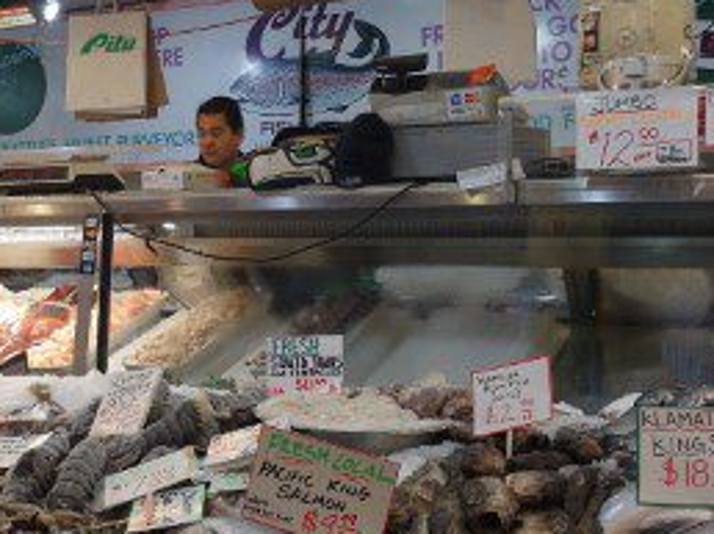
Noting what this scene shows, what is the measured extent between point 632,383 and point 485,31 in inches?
155

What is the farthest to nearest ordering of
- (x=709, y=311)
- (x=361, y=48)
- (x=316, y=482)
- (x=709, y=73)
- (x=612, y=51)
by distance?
(x=361, y=48)
(x=709, y=73)
(x=612, y=51)
(x=709, y=311)
(x=316, y=482)

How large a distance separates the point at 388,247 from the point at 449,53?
3.30 meters

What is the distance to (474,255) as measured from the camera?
4740mm

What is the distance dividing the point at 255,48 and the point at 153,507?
8.64 m

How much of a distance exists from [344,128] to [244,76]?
22.9ft

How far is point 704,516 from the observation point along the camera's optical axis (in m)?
2.43

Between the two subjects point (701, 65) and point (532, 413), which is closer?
point (532, 413)

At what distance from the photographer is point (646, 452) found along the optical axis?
8.04ft

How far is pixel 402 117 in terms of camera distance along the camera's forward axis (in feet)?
13.3

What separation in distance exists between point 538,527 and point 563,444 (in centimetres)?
54

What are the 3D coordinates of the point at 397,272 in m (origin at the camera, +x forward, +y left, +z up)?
(4.83, -0.16, -0.03)

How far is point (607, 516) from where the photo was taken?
99.4 inches

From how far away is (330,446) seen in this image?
2.40m

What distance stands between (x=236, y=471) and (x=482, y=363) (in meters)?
1.76

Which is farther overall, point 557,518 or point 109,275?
point 109,275

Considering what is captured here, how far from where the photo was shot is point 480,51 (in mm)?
7704

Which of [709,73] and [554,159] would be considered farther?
[709,73]

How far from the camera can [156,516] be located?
2.65 meters

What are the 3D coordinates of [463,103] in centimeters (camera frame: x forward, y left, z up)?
(401, -35, 55)

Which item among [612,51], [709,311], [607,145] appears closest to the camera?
[607,145]

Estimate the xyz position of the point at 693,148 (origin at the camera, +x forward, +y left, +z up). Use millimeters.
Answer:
(3720, -1016, 358)

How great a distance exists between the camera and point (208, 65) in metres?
11.1
